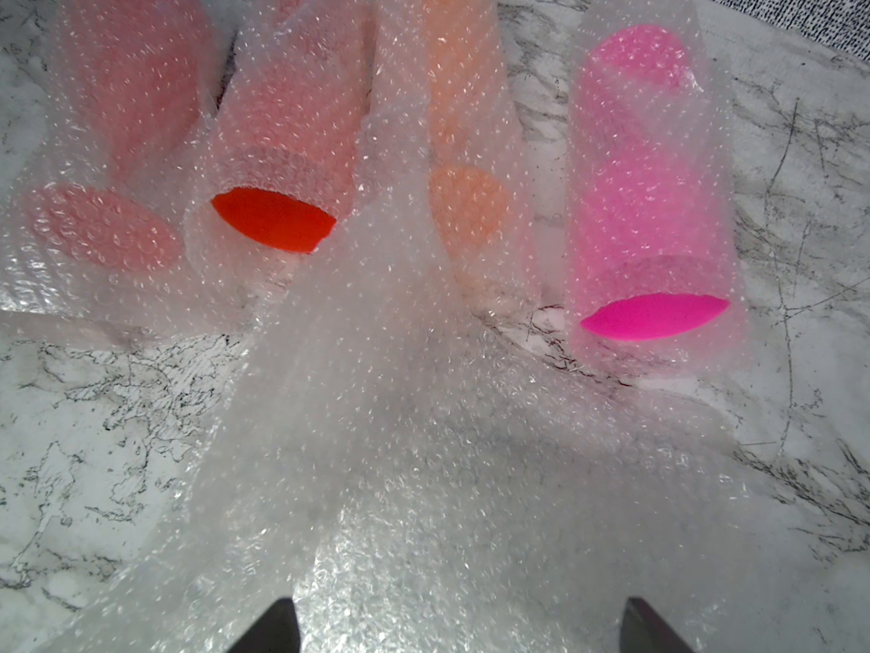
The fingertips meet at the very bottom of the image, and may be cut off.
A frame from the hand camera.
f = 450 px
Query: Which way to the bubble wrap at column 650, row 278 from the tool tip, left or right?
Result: right
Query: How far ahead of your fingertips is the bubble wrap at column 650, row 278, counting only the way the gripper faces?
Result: 16 cm
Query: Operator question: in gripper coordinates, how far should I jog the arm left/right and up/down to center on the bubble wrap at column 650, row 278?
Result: right: 9 cm; up: 3 cm
